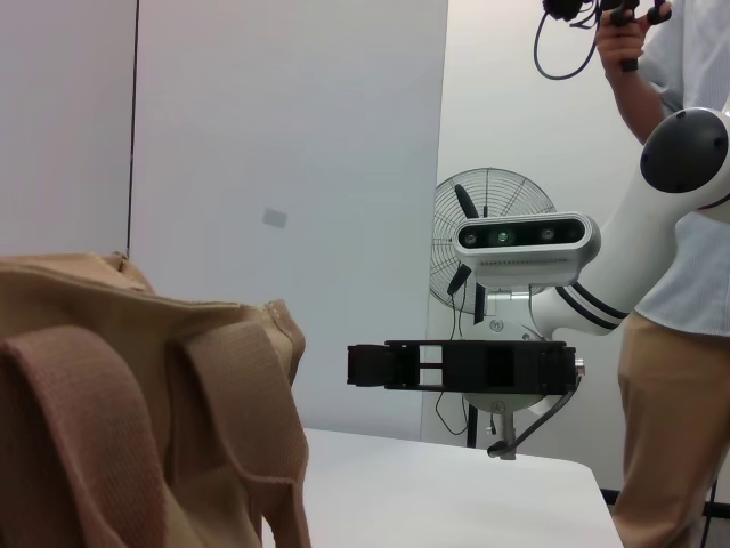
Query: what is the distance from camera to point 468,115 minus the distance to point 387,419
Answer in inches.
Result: Approximately 53.3 inches.
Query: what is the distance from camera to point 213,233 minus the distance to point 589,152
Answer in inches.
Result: Approximately -51.4 inches.
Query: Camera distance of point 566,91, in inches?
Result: Its depth is about 87.9 inches.
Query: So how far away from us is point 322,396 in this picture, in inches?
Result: 36.6 inches, roughly.
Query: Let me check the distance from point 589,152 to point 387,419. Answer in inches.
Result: It's about 63.1 inches.
